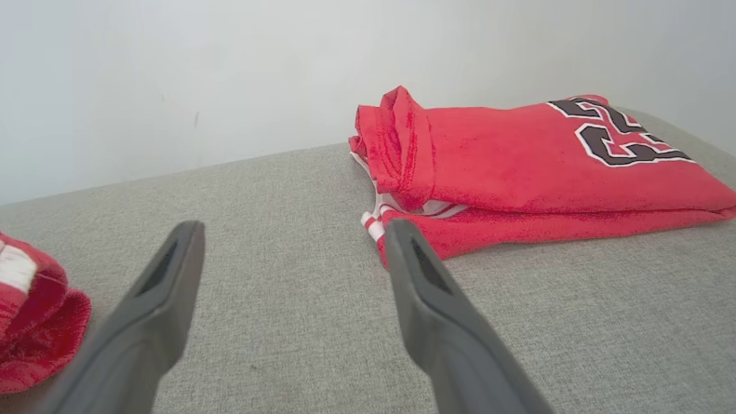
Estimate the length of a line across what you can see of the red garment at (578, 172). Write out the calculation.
True span ≈ 19.6 cm
Edges: (368, 172), (706, 172)
Apparent span = 706 - 368 = 338 px
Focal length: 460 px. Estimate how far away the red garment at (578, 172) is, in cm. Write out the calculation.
Distance = focal length × true span / apparent span = 460 × 19.6 / 338 = 26.7 cm
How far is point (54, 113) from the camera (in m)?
0.548
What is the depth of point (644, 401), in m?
0.170
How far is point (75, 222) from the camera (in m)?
0.362
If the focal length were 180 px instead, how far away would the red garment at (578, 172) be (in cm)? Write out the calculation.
Distance = focal length × true span / apparent span = 180 × 19.6 / 338 = 10.4 cm
